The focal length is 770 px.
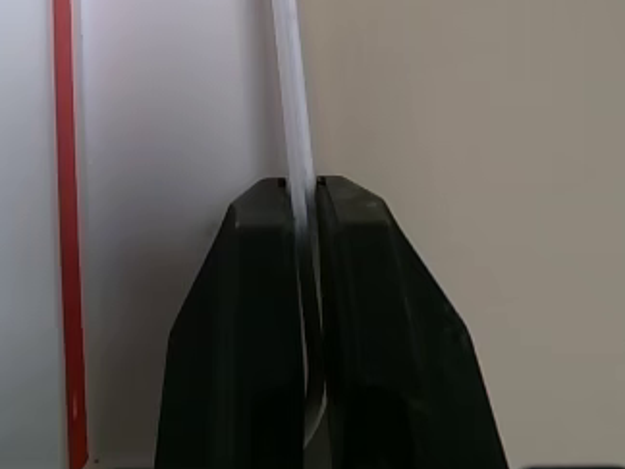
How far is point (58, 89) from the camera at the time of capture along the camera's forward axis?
0.384 ft

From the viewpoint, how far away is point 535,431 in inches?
4.68

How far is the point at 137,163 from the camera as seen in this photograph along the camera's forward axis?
0.120 metres

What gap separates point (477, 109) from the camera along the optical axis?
12.5cm

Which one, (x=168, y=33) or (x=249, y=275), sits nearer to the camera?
(x=249, y=275)

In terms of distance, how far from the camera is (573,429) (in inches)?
4.70

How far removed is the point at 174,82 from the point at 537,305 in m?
0.067

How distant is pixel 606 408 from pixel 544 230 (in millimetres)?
28

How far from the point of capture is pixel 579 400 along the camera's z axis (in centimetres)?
12.0

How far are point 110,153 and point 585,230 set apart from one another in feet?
0.250

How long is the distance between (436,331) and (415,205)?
0.135ft

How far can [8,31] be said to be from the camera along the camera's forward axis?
0.118m

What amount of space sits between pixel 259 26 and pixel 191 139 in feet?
0.072

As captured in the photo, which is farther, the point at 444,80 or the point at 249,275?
the point at 444,80

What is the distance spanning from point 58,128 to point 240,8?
0.036 m

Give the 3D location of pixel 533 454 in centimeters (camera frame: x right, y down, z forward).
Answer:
(3.2, 3.2, 11.9)

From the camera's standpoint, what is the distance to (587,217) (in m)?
0.124

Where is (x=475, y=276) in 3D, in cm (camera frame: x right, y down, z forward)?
(2.5, 0.6, 12.2)

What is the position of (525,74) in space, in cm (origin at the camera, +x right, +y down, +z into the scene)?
(3.5, -2.7, 12.7)

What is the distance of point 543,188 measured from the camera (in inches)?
4.89
